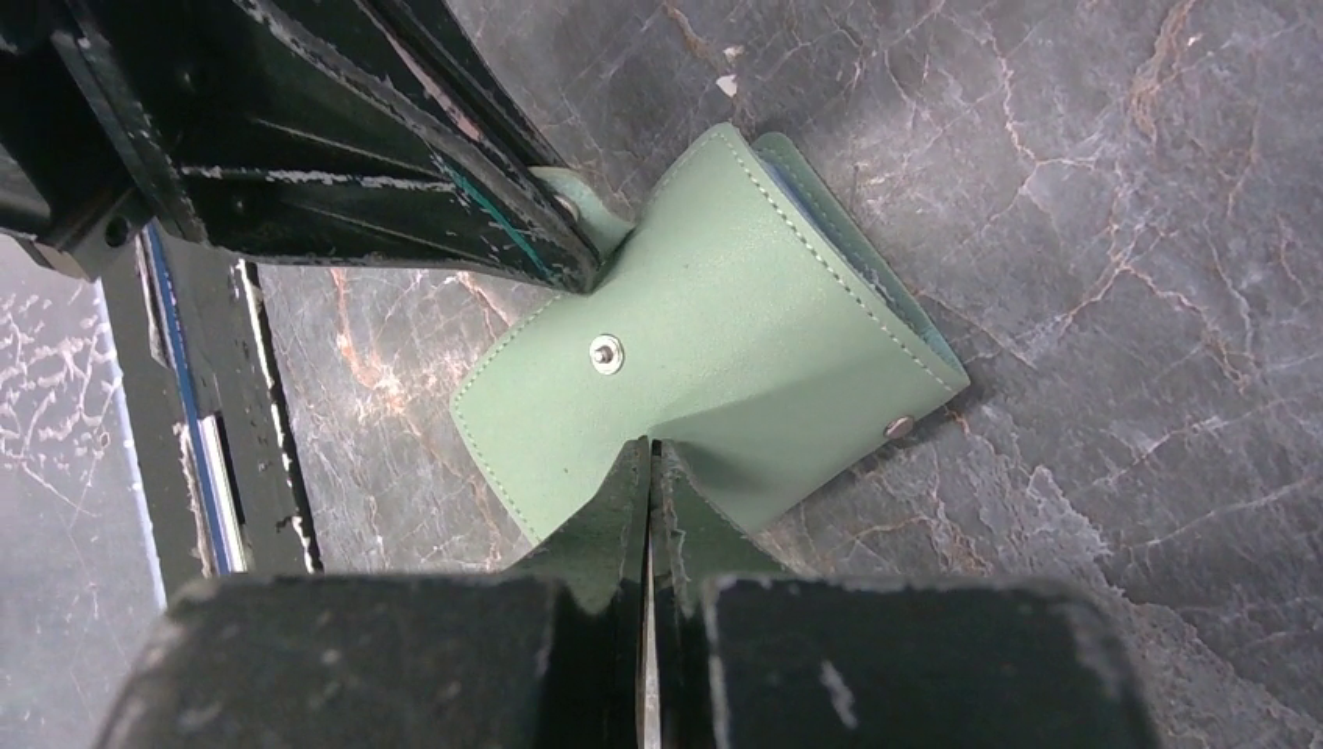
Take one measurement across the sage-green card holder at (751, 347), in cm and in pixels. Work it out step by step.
Actual size ≈ 10.8 cm
Edge pixels: (511, 512), (863, 238)
Apparent size = √((863 − 511)² + (512 − 238)²) = 446 px
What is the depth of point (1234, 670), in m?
0.121
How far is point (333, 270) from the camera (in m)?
0.247
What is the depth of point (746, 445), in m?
0.143
